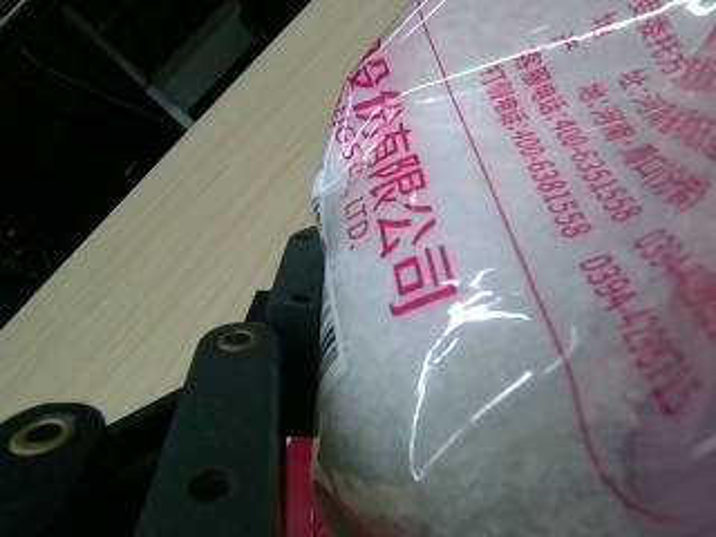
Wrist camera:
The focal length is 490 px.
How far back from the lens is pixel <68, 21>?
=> 129.1 cm
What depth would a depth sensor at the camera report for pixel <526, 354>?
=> 6.6 cm
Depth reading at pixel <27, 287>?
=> 139.8 cm
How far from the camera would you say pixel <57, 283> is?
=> 43.8 cm
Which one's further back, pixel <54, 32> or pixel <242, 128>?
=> pixel <54, 32>
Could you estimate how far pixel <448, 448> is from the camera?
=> 6.3 cm
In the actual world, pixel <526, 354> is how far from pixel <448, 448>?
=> 1.6 cm
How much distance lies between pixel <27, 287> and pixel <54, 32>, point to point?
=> 70.5 cm
